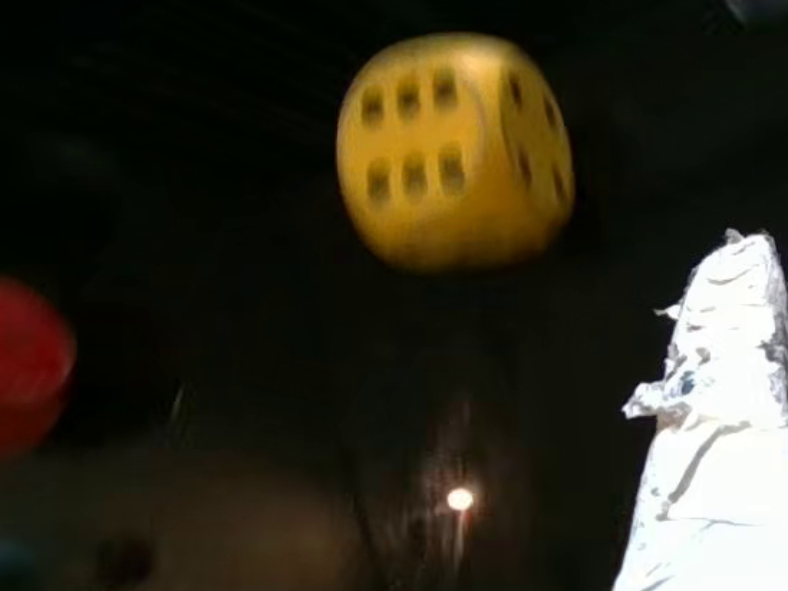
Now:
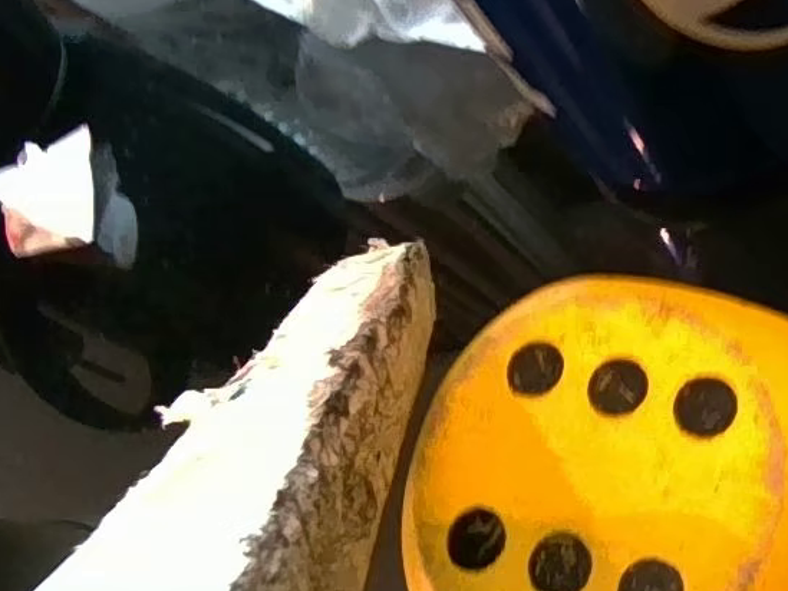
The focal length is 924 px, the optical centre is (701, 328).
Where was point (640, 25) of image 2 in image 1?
out of view
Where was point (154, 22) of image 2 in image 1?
out of view
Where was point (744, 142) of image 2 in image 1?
out of view
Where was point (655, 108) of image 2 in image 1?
out of view
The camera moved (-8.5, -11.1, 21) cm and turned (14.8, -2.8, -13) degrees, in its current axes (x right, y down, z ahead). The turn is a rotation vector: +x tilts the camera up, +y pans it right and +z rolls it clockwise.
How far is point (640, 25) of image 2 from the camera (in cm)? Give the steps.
In image 1: out of view, so can't triangulate
Depth ≈ 13.8 cm
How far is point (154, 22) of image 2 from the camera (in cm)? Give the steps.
In image 1: out of view, so can't triangulate
Depth ≈ 25.1 cm
